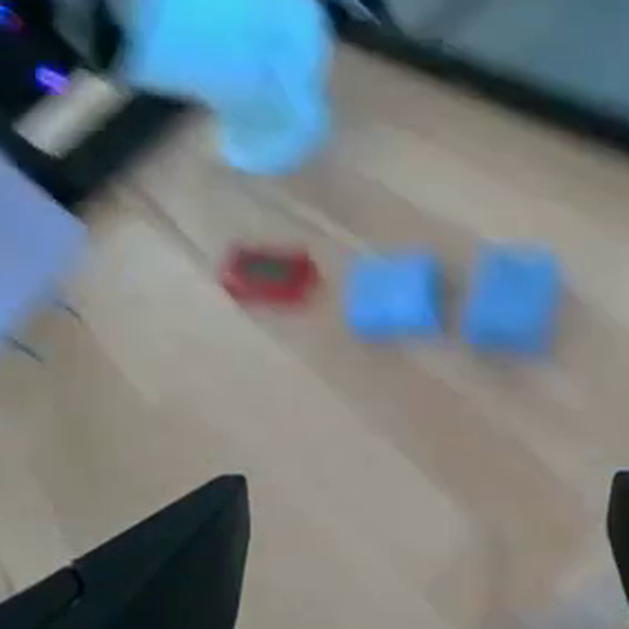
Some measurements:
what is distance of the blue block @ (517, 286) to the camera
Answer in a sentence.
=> The blue block @ (517, 286) has a depth from the camera of 416 mm.
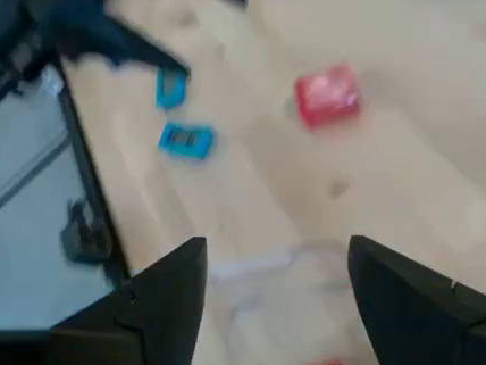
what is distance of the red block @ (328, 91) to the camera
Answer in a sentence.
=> The red block @ (328, 91) has a depth from the camera of 351 mm.
